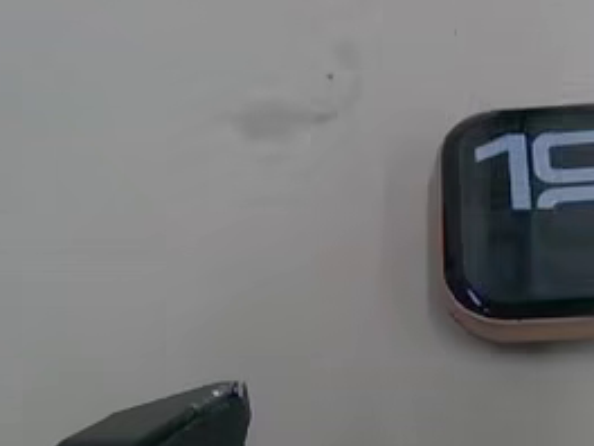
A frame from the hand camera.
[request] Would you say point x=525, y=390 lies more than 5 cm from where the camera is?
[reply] yep
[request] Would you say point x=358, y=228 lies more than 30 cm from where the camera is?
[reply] nope
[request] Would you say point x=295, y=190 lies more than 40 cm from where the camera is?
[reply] nope
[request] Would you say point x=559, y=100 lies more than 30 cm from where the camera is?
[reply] nope
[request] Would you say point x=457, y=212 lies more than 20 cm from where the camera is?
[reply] nope
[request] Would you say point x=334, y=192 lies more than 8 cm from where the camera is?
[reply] yep
